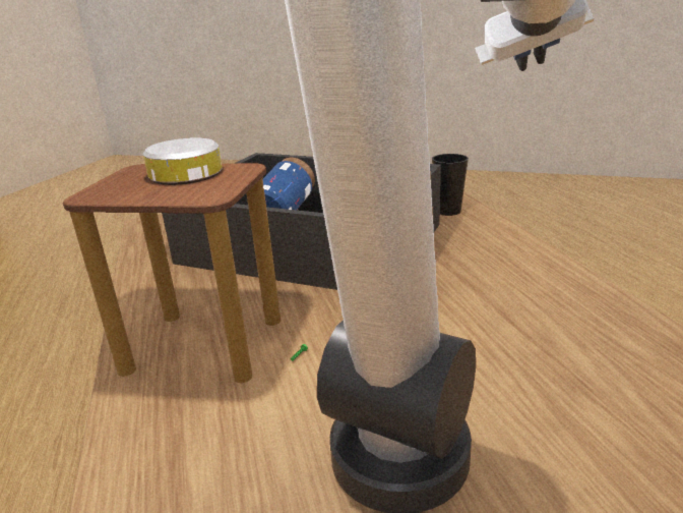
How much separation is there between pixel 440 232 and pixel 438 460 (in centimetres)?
59.4

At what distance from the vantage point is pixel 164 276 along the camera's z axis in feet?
2.474

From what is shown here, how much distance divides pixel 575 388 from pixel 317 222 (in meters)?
0.410

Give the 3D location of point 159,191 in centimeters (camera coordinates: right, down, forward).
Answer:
(-19.9, -7.0, 59.8)

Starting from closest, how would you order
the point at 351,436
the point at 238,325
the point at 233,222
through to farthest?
the point at 351,436 → the point at 238,325 → the point at 233,222

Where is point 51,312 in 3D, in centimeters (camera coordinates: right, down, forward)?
(-116.6, 22.7, 222.4)

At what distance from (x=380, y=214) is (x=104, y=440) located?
1.370 ft

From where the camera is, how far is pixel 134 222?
3.804ft

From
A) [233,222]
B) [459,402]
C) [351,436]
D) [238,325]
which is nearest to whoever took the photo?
[459,402]

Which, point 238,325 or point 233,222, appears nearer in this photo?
point 238,325

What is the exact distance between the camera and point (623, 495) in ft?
1.528

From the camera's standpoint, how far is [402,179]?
0.339 metres

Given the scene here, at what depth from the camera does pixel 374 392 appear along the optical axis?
439mm

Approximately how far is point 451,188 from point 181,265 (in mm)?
527

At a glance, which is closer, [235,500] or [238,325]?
[235,500]

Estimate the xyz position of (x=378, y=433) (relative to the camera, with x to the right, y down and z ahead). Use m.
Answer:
(0.032, 0.149, 0.456)

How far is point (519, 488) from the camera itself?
0.481m

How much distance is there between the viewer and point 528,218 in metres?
2.816

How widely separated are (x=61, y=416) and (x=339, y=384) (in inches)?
59.06

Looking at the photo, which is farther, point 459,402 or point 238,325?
point 238,325

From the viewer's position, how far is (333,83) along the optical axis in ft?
1.004

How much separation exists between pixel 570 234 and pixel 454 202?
176.7 centimetres

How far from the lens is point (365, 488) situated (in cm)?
46.2
